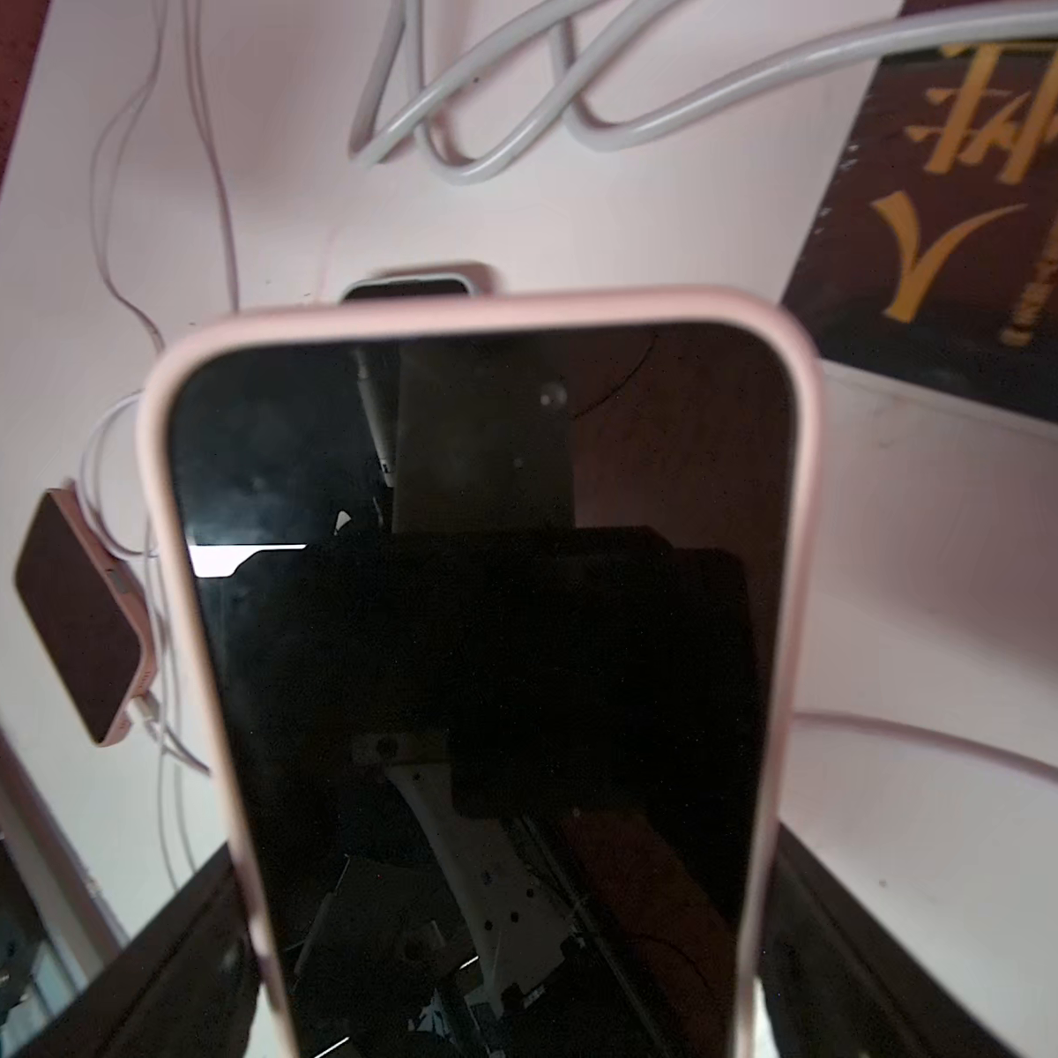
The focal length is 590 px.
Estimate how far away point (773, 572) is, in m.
0.07
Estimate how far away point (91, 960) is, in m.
0.33
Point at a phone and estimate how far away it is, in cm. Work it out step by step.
Location: (420, 762)
Endpoints: (189, 673), (793, 673)
Apparent size = 793 - 189 = 604 px
Actual size ≈ 7.1 cm
Depth = focal length * actual size / apparent size = 590 * 7.1 / 604 = 6.9 cm
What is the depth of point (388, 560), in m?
0.07
